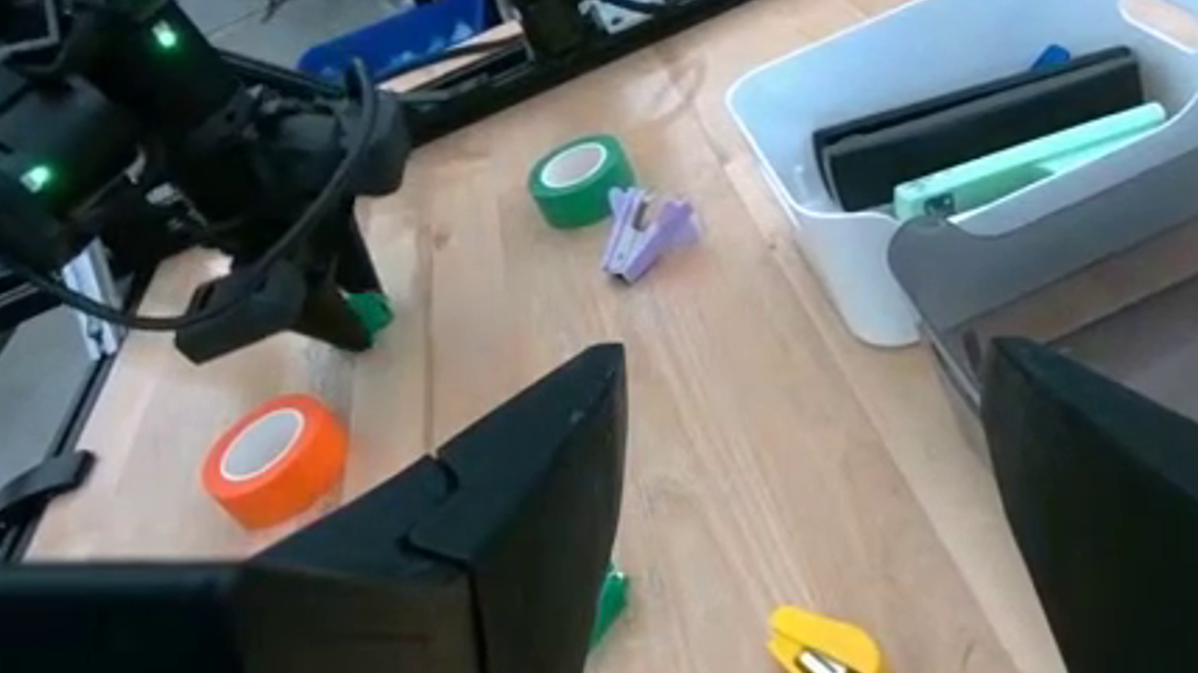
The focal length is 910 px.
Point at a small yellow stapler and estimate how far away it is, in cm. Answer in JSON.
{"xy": [827, 652], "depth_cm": 27.2}
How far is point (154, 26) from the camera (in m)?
0.389
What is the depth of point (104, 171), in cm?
36.9
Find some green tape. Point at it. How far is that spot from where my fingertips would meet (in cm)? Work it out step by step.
Where the fingertips would meet: at (804, 374), depth ≈ 10.9 cm
Green tape: at (585, 168), depth ≈ 53.6 cm
Forward = object depth - fingertip depth = 53.6 - 10.9 = 42.7 cm
Right of the fingertips ≈ -8.8 cm
Down from the fingertips ≈ -4.9 cm
Straight-line distance = √(forward² + right² + down²) = √(42.7² + (-8.8)² + (-4.9)²) = 43.9 cm
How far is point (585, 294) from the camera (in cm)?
48.1
